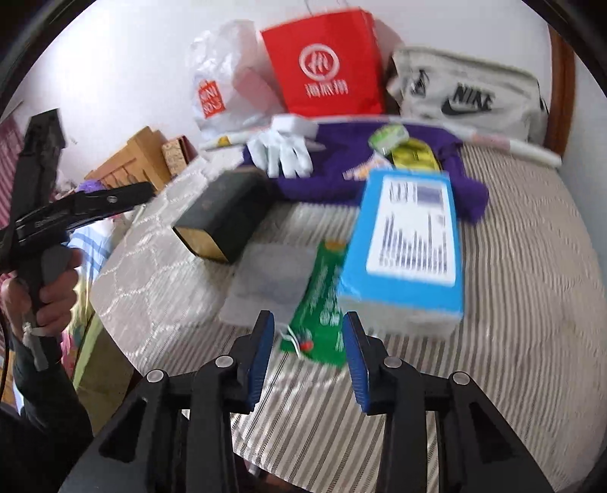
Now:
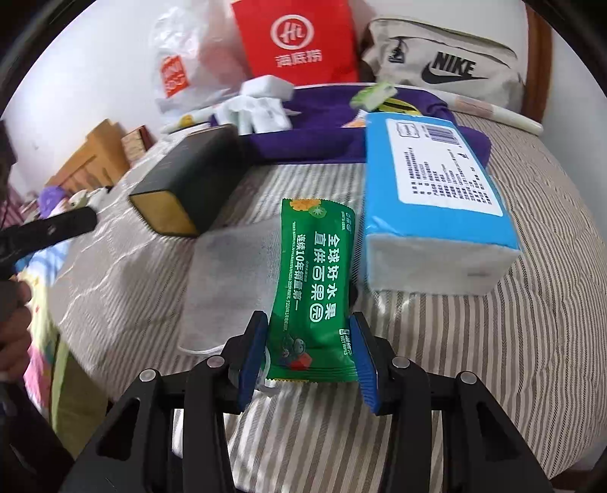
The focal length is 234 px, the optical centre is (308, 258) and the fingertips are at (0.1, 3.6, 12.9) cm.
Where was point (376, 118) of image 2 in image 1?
[375, 176]
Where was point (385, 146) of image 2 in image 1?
[373, 211]
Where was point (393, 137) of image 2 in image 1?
[383, 200]
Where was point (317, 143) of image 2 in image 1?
[329, 190]
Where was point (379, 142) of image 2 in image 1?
[369, 205]
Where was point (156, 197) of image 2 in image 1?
[194, 232]
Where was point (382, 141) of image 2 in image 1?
[373, 204]
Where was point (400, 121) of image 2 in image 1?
[396, 179]
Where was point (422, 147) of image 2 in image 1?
[404, 213]
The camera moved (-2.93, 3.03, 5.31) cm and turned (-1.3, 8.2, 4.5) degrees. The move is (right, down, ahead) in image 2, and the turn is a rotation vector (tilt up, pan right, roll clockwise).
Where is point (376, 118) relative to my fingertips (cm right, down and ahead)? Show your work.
In image 1: (375, 176)
Lens distortion: too large to triangulate
Depth ≈ 17.3 cm
Right of the camera ≈ 6.0 cm
Down from the camera ≈ -12.3 cm
Offset = (right, down, depth) - fingertips = (6.0, -12.3, 17.3) - (0.1, 3.6, 12.9) = (5.9, -15.9, 4.4) cm
Between the fingers? no
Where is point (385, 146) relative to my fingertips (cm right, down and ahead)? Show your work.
In image 1: (373, 211)
Lens distortion: too large to triangulate
Depth ≈ 14.2 cm
Right of the camera ≈ 5.3 cm
Down from the camera ≈ -7.7 cm
Offset = (right, down, depth) - fingertips = (5.3, -7.7, 14.2) - (0.1, 3.6, 12.9) = (5.2, -11.3, 1.3) cm
Between the fingers? no
